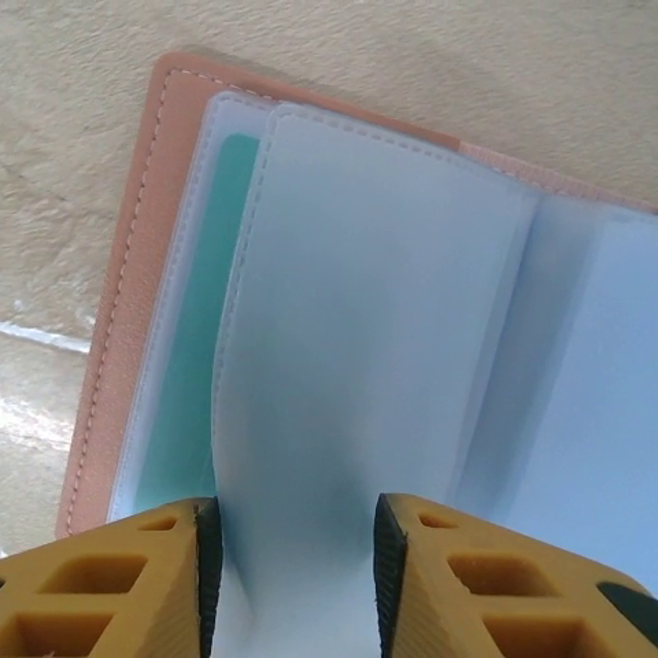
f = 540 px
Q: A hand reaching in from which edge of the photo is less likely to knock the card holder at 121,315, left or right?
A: right
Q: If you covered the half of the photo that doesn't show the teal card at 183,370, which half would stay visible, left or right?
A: left
